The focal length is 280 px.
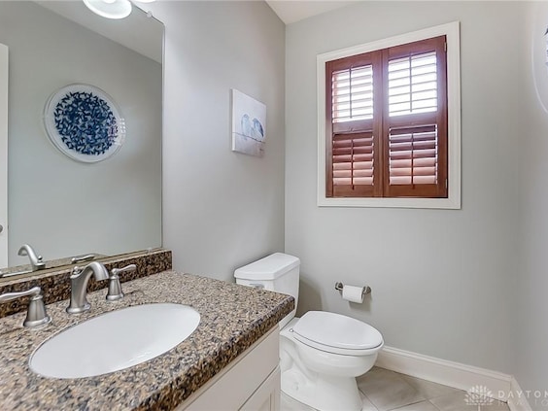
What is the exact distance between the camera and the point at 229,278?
1645 mm

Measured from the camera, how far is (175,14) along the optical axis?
4.14 ft

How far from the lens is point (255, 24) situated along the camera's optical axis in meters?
1.87

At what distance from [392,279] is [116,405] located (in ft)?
6.10

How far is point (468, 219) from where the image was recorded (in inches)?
68.6

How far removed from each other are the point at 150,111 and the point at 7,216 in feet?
2.10

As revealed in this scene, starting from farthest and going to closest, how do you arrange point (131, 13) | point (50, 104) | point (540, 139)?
point (540, 139) → point (131, 13) → point (50, 104)

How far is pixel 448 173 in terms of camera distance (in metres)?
1.78

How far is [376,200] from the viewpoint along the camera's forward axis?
1.97 meters

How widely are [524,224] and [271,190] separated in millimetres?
1478

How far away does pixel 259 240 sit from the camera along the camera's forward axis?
6.41ft

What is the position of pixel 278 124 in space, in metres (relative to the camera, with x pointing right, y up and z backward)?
(0.03, 0.63, -2.19)

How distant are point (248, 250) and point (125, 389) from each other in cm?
137

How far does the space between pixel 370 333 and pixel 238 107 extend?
4.95 ft

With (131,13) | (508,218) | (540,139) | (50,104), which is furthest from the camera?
(508,218)

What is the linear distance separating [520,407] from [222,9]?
2.67m

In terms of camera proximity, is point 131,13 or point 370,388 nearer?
point 131,13

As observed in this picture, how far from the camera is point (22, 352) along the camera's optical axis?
56 cm

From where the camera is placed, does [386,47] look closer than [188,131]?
No

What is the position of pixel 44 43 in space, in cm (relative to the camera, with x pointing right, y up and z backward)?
(-73, 51, -84)

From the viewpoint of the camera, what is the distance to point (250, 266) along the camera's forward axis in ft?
5.57

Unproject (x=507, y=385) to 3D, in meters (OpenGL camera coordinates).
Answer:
(1.34, -1.04, -1.67)

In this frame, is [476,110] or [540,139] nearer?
[540,139]
